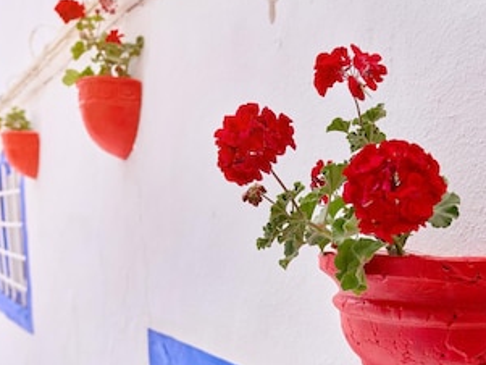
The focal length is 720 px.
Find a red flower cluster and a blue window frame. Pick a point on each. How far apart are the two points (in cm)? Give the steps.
Red flower cluster: pixel (393, 188), depth ≈ 86.2 cm
Blue window frame: pixel (7, 241), depth ≈ 380.8 cm
Difference across the image ≈ 177.7 cm
Depth difference = 380.8 - 86.2 = 294.6 cm
Distance = √(difference across the image² + depth difference²) = √(177.7² + 294.6²) = 344.0 cm
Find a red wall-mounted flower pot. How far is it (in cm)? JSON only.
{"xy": [444, 327], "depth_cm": 94.3}
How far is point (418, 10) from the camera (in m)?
1.120
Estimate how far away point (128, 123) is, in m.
1.886
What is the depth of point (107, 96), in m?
1.854
